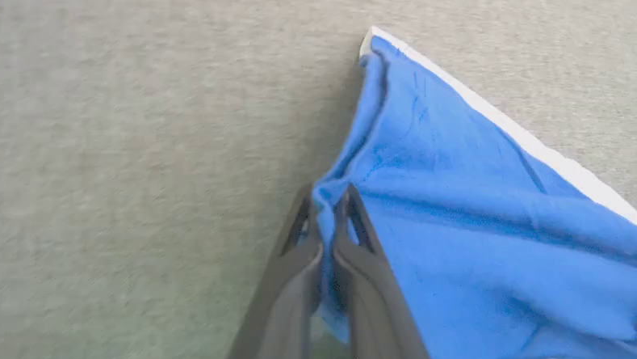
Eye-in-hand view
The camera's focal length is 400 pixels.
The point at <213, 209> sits 16.1 centimetres from the camera.
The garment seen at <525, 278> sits 16.7 centimetres from the camera.
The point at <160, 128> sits 16.0 centimetres from the camera.
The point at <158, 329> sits 14.8 centimetres from the camera.
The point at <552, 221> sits 18.3 centimetres from the camera.
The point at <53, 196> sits 14.5 centimetres from the camera.
